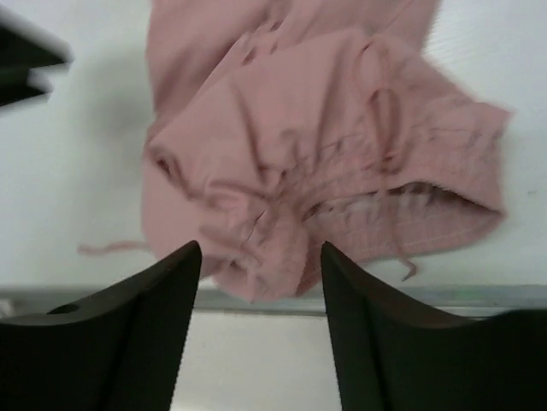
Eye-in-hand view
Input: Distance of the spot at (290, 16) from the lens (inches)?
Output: The camera is 13.0 in from the spot at (290, 16).
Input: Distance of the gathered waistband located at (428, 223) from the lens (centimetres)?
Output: I'd estimate 30.5 cm.
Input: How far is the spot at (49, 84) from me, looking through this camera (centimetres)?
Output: Around 46.2 cm.
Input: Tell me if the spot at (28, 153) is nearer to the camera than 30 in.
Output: Yes.
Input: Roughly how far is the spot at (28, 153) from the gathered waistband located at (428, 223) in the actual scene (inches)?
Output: About 22.0 in, straight-line.
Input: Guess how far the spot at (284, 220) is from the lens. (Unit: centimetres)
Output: The camera is 26.2 cm from the spot at (284, 220).
